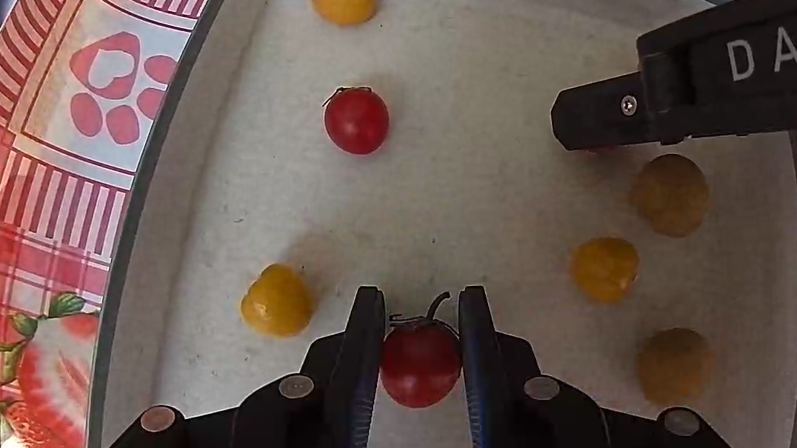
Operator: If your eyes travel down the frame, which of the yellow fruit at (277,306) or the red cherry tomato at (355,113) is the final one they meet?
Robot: The yellow fruit
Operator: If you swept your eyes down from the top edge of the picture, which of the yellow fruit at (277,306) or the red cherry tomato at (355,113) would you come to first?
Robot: The red cherry tomato
